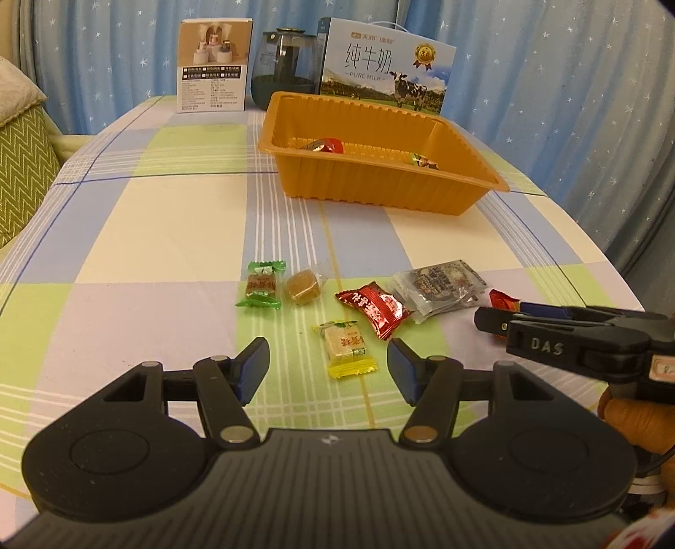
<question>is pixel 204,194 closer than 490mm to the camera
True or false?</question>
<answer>True.</answer>
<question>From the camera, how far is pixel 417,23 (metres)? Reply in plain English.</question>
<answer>Pixel 417,23 is at a depth of 0.650m.</answer>
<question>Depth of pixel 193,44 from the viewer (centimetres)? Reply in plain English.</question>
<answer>The estimated depth of pixel 193,44 from the camera is 41.6cm.</answer>
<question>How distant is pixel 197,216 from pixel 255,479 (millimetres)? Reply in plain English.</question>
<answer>The real-world distance between pixel 255,479 and pixel 197,216 is approximately 275mm.</answer>
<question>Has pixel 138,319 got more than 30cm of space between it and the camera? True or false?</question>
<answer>False.</answer>
